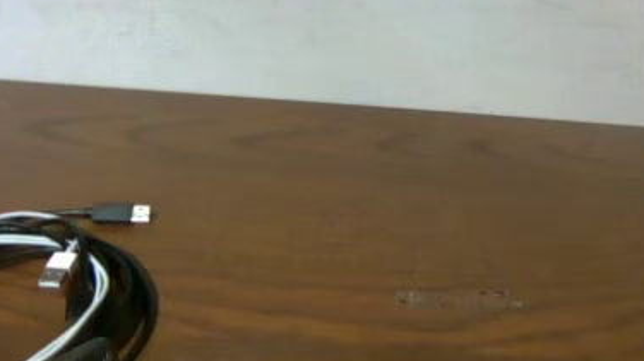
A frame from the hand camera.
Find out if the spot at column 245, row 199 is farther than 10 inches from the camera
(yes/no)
Yes.

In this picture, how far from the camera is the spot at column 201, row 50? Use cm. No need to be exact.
61 centimetres.

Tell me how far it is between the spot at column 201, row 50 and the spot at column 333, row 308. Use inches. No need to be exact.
15 inches.

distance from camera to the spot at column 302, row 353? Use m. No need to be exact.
0.32 metres.

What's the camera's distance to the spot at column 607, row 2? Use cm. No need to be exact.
54 centimetres.

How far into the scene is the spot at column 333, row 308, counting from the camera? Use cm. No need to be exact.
35 centimetres.

